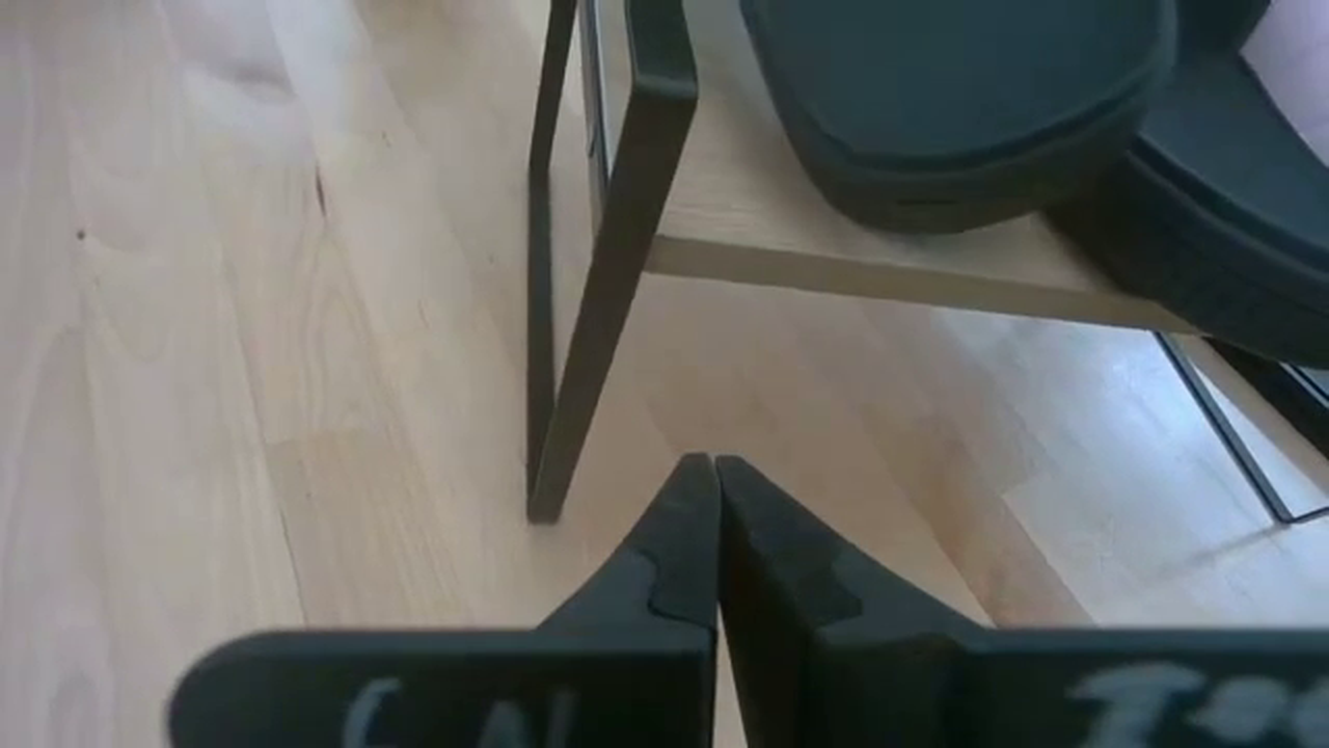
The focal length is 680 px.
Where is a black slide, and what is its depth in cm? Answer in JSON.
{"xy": [962, 104], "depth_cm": 13.3}
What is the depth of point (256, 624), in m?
0.206
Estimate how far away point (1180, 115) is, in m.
0.175
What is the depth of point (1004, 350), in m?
0.374
